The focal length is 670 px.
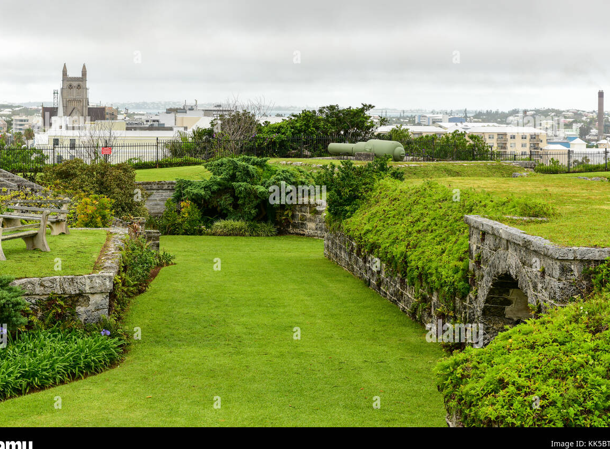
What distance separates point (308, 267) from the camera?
1715 cm

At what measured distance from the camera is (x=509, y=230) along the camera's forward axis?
786 cm

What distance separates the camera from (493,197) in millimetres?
11056

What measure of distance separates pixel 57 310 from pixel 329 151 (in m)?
27.4

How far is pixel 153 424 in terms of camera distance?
22.4 feet

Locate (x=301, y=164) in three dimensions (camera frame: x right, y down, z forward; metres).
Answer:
(-0.17, -2.50, 27.92)

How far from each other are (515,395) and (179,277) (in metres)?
10.9

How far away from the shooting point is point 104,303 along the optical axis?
9.45 metres

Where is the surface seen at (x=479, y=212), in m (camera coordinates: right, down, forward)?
(2.71, -0.19, 10.34)

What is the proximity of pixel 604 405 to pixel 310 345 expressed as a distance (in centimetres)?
560

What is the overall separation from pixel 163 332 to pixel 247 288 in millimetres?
3744

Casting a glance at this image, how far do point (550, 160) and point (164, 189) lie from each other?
21.1 meters

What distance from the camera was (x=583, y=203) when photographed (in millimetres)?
11231

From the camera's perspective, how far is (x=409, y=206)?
13.6m

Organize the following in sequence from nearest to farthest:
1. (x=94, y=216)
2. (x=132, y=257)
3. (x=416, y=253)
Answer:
1. (x=416, y=253)
2. (x=132, y=257)
3. (x=94, y=216)

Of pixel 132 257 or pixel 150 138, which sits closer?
pixel 132 257

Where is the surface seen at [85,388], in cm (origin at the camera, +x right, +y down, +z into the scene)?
(-262, 196, 793)

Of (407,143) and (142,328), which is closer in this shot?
(142,328)

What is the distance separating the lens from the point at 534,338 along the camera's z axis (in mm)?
5975

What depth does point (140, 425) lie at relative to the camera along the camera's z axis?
6.78 meters
